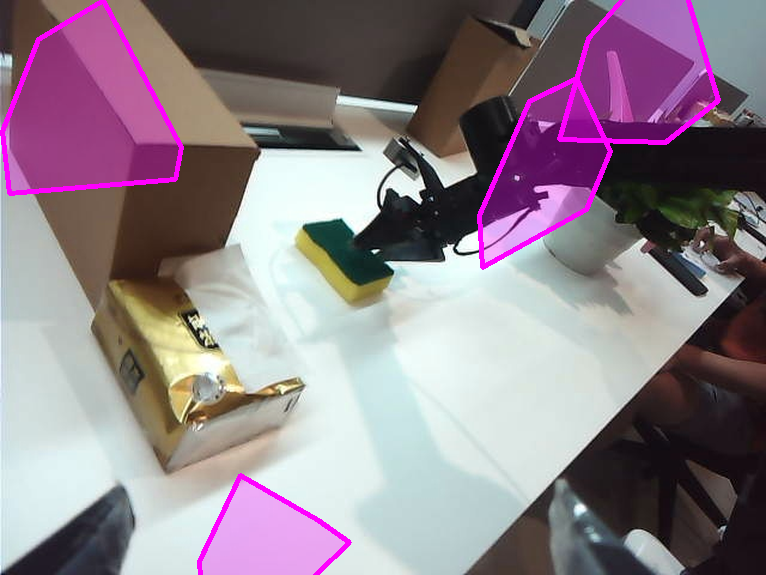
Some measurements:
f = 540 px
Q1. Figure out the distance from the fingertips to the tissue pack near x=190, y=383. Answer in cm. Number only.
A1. 30.2

